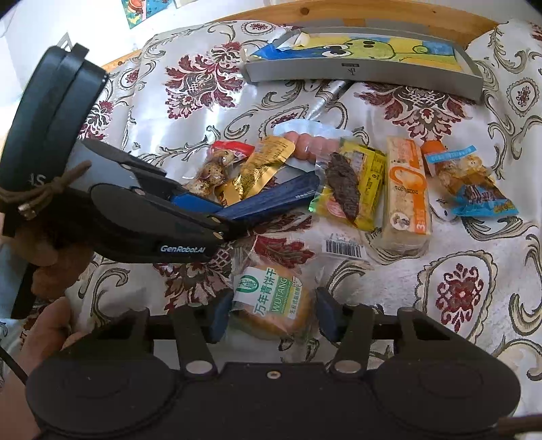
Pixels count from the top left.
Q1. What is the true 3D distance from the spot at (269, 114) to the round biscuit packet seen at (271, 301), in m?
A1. 0.277

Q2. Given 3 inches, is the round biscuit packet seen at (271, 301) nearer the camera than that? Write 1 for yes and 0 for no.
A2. 0

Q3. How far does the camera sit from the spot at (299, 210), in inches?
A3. 9.2

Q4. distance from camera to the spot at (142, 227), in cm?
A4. 10.4

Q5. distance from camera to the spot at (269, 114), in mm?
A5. 327

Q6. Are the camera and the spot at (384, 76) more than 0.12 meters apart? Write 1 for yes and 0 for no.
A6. 1

